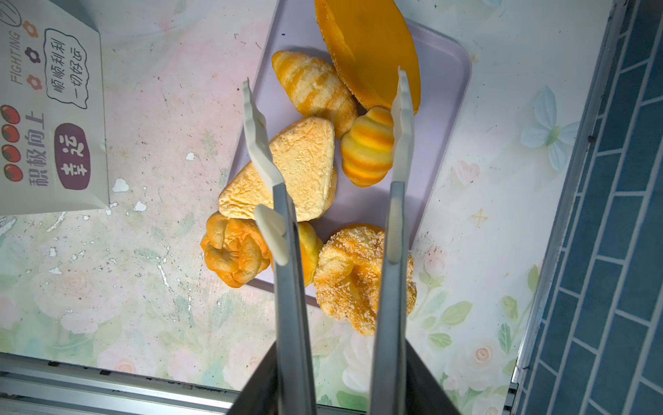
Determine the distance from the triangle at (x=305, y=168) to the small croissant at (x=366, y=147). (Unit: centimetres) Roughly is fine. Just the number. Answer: 7
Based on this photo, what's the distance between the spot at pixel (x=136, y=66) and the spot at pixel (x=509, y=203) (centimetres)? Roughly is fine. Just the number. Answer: 55
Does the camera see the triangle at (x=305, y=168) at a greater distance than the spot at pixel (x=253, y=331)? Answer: nope
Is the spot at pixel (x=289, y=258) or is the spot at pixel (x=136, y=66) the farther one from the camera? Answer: spot at pixel (x=136, y=66)
